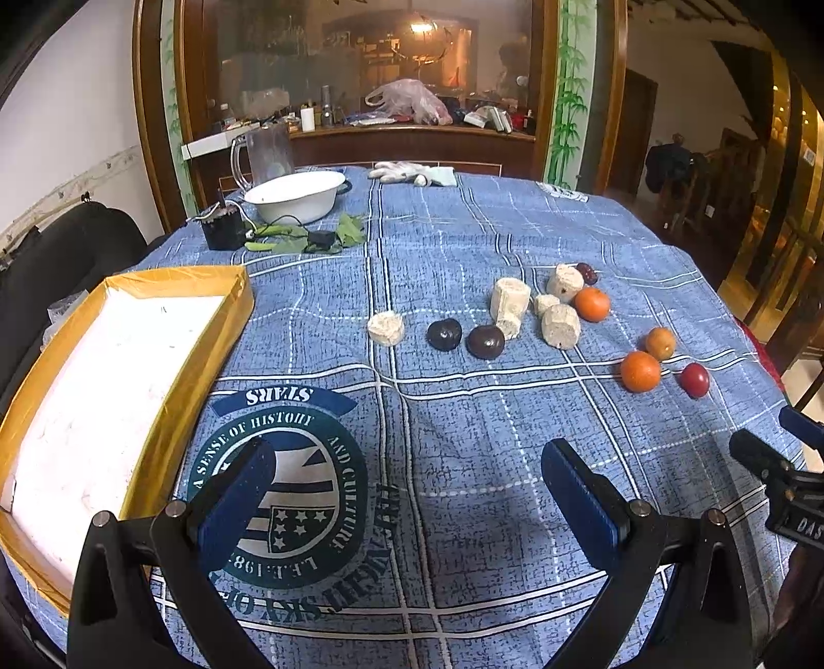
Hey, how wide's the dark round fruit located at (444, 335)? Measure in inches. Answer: Looks like 1.0 in.
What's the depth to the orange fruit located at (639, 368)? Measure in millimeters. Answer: Close to 195 mm.
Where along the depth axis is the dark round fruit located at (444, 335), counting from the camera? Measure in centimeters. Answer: 23.2 cm or so.
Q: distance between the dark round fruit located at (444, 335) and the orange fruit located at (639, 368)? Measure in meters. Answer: 0.155 m or so.
